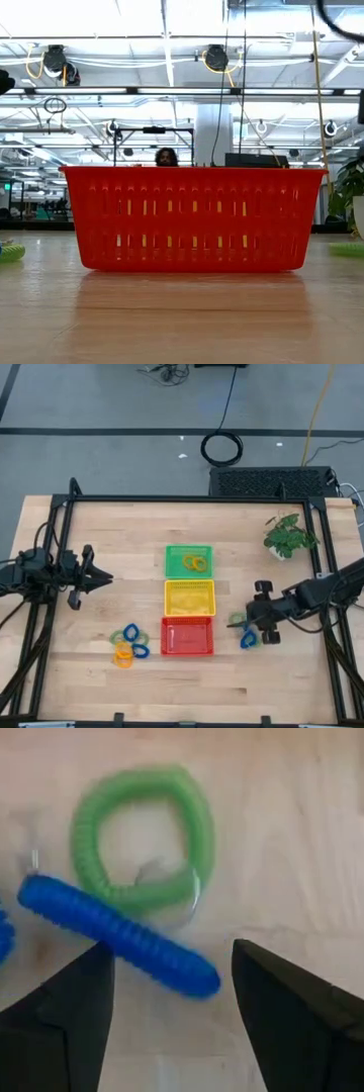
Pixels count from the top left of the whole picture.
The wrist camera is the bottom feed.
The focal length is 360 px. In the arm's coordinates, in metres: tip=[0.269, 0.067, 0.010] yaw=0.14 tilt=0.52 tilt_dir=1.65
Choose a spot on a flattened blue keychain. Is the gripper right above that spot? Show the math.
Flattened blue keychain: pixel (117, 937)
Spot straight below the gripper: (172, 955)
Offset right in the picture ≈ -0.016 m
Offset up in the picture ≈ 0.005 m
Picture right, in the arm's axes = (cos(yaw), sin(yaw)) = (cos(0.14), sin(0.14)) = (0.990, 0.140)
Picture up, in the arm's axes = (-sin(yaw), cos(yaw)) = (-0.140, 0.990)
Move = offset right · picture right + offset up · picture up = -0.016 · (0.990, 0.140) + 0.005 · (-0.140, 0.990) = (-0.017, 0.003) m
Target = tip + move = (0.269, 0.067) + (-0.017, 0.003) = (0.252, 0.070) m
Length of the move = √((-0.017)² + 0.003²) = 0.017 m
Lined up (within 0.02 m)? 0.017 < 0.02, so yes
